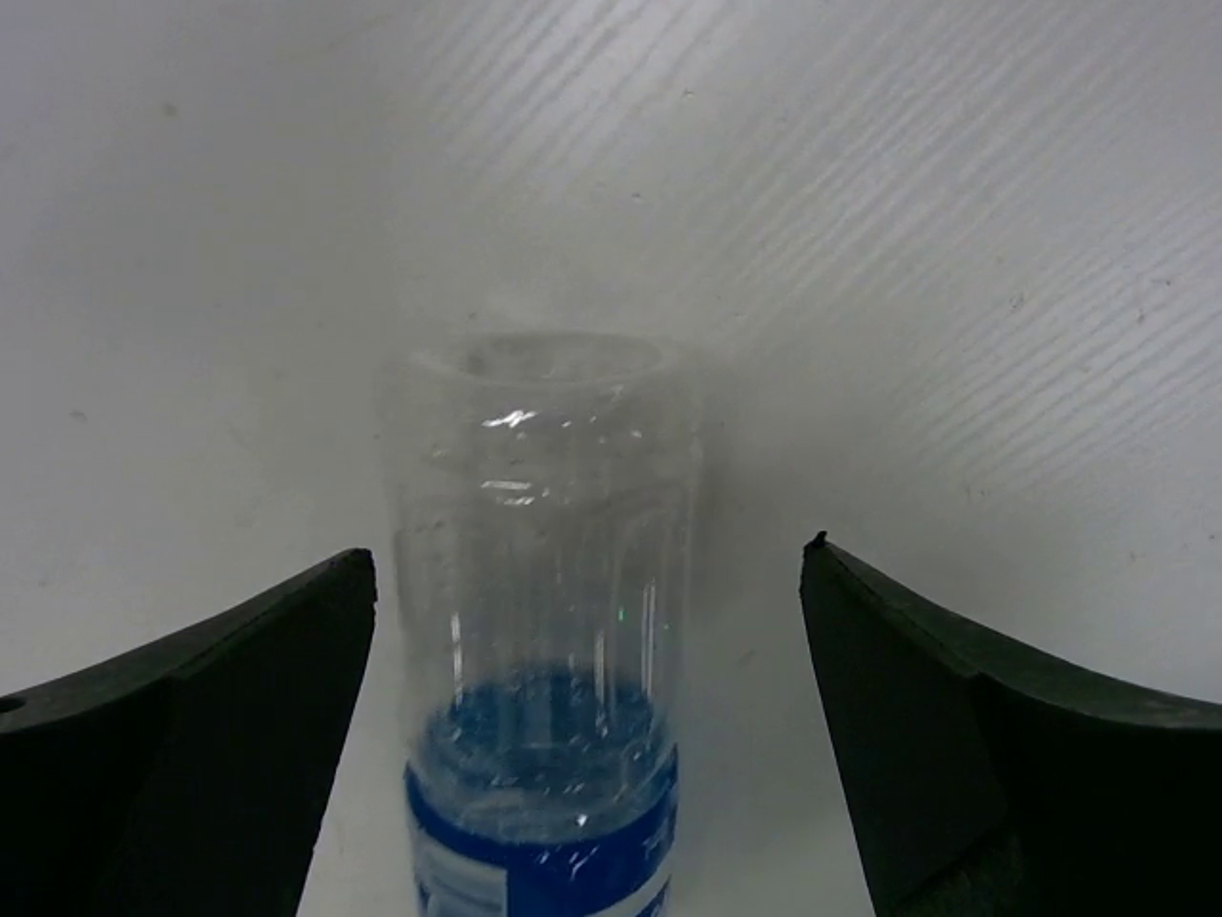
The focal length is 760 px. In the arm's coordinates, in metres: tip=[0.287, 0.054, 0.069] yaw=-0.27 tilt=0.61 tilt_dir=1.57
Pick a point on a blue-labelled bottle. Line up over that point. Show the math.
Blue-labelled bottle: pixel (545, 472)
Going straight down, the gripper lands at: (627, 488)
Error right in the image ≈ -0.021 m
Error up in the image ≈ 0.004 m
Image right, in the arm's axes = (cos(yaw), sin(yaw)) = (cos(-0.27), sin(-0.27)) = (0.964, -0.267)
Image up, in the arm's axes = (-sin(yaw), cos(yaw)) = (0.267, 0.964)
Move = error right × image right + error up × image up = -0.021 × (0.964, -0.267) + 0.004 × (0.267, 0.964) = (-0.019, 0.009) m
Goal = tip + move = (0.287, 0.054) + (-0.019, 0.009) = (0.268, 0.063) m
Distance to move = √((-0.019)² + 0.009²) = 0.021 m
Already lined up (within 0.02 m)? 0.021 ≥ 0.02, so no
